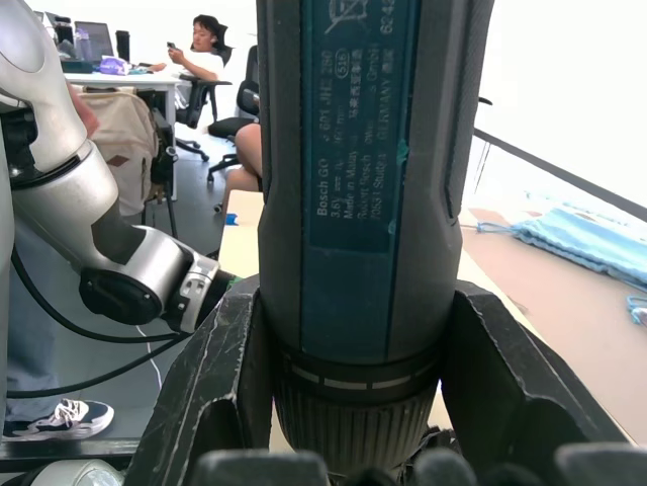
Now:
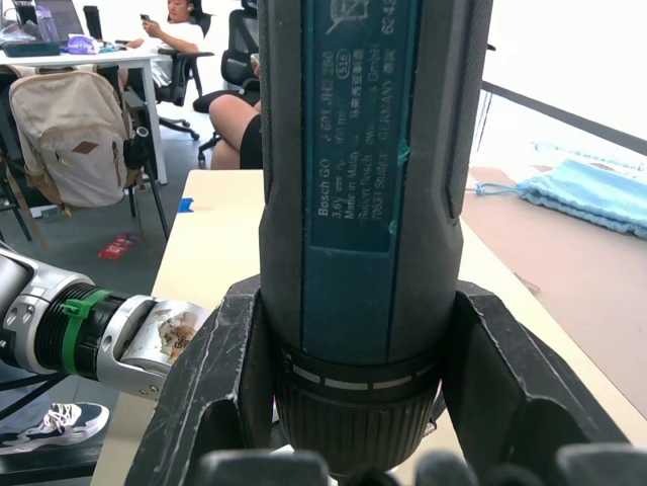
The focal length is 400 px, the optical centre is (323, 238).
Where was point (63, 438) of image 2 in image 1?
[68, 433]
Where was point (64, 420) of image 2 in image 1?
[72, 415]
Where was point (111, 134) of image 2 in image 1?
[142, 150]
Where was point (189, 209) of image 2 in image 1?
[234, 222]
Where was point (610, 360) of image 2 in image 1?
[582, 366]
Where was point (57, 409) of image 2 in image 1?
[66, 404]
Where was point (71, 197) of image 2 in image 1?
hidden
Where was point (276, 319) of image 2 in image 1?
on the gripper
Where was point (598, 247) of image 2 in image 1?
[578, 282]
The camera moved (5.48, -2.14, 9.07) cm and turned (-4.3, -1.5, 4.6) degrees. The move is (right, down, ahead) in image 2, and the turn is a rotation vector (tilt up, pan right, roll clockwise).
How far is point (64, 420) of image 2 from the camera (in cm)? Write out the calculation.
In image 1: (72, 415)
Lens distortion: small
Corrected for the turn = (72, 415) rotated by (4.3, 1.5, -4.6) degrees = (107, 396)
Shift in x = 107 - 64 = 43 px
Pixels from centre = 107 - 323 = -216 px
Depth = (focal length * move right - pixels from centre * move ahead) / shift = (400 * 5.48 - (-216) * 9.07) / 43 = (2192 - (-1959.12)) / 43 = 4151.12 / 43 = 96.5 cm
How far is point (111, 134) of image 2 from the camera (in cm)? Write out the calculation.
In image 1: (142, 150)
Lens distortion: small
Corrected for the turn = (142, 150) rotated by (4.3, 1.5, -4.6) degrees = (144, 134)
Shift in x = 144 - 111 = 33 px
Pixels from centre = 144 - 323 = -179 px
Depth = (focal length * move right - pixels from centre * move ahead) / shift = (400 * 5.48 - (-179) * 9.07) / 33 = (2192 - (-1623.53)) / 33 = 3815.53 / 33 = 115.6 cm
